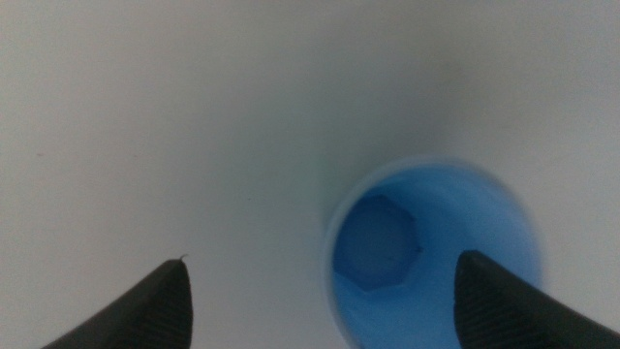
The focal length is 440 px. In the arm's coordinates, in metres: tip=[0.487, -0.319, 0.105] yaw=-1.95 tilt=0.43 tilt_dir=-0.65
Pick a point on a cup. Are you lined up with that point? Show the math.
Cup: pixel (425, 254)
Where the gripper would land: (300, 244)
Error right in the picture ≈ 0.059 m
Error up in the picture ≈ -0.008 m
Picture right, in the arm's axes = (cos(yaw), sin(yaw)) = (cos(-1.95), sin(-1.95)) = (-0.370, -0.929)
Picture up, in the arm's axes = (-sin(yaw), cos(yaw)) = (0.929, -0.370)
Move = error right × picture right + error up × picture up = 0.059 × (-0.370, -0.929) + (-0.008) × (0.929, -0.370) = (-0.029, -0.052) m
New position = tip + move = (0.487, -0.319) + (-0.029, -0.052) = (0.458, -0.371) m
Distance to move = √((-0.029)² + (-0.052)²) = 0.060 m
Lined up (within 0.02 m)? 0.060 ≥ 0.02, so no
